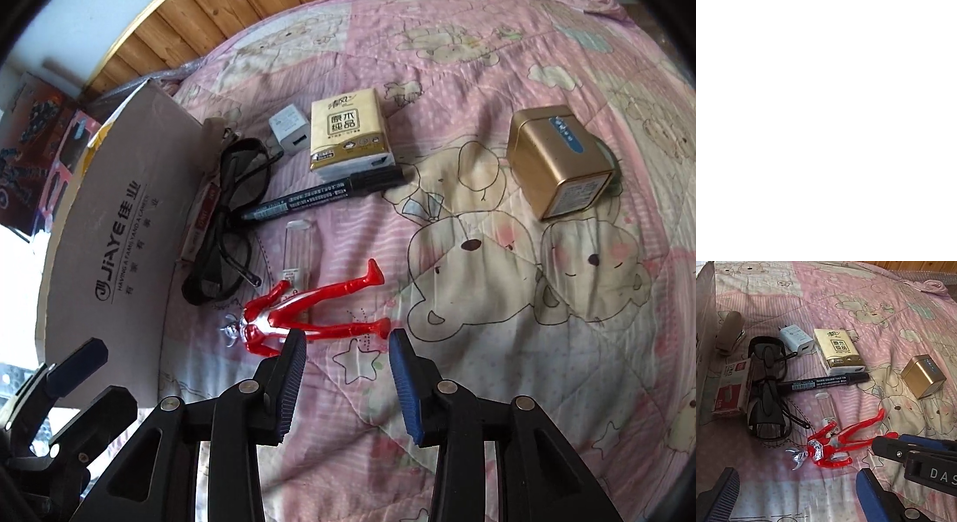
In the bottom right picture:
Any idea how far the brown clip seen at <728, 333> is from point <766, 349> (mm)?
~59 mm.

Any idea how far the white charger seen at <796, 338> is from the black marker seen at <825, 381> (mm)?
~77 mm.

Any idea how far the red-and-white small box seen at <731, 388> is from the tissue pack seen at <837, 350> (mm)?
~148 mm.

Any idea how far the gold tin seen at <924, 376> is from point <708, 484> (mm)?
~311 mm.

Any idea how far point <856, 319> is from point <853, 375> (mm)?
~160 mm.

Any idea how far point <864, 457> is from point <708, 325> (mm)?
~240 mm.

